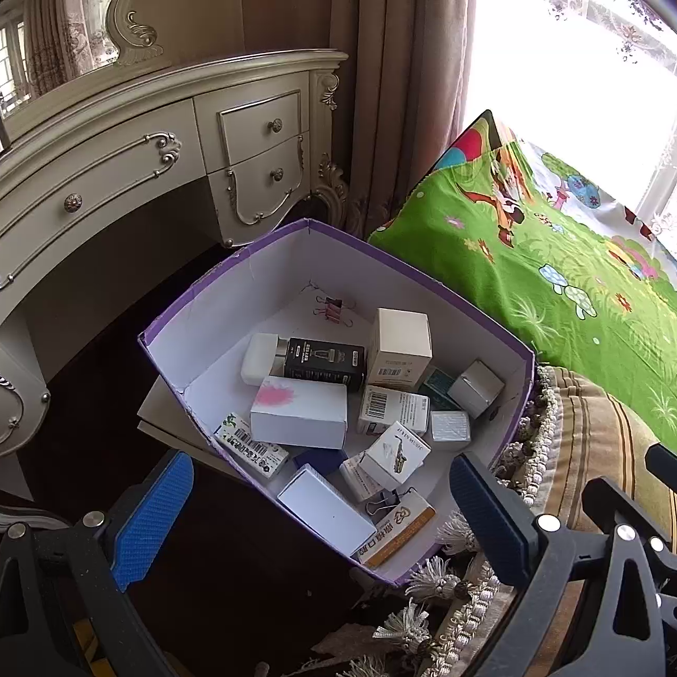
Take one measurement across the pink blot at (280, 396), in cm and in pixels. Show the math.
Physical span ≈ 3.6 cm
Opposite edges: (257, 393), (293, 398)
Apparent span = √((293 - 257)² + (398 - 393)²) = 36 px
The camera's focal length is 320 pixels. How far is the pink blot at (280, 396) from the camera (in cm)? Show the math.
Depth = focal length · physical span / apparent span = 320 · 3.6 / 36 = 32.0 cm
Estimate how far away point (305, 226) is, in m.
0.358
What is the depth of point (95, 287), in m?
0.814
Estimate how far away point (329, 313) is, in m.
0.400
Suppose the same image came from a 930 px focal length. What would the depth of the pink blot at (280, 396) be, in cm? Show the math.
Depth = focal length · physical span / apparent span = 930 · 3.6 / 36 = 93.0 cm
